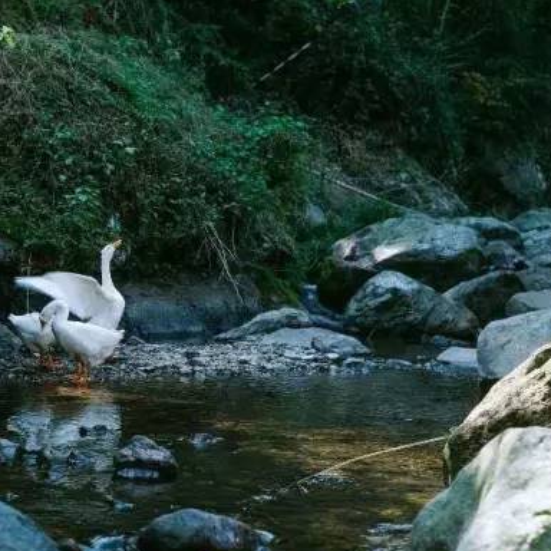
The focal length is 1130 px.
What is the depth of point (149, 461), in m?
5.918
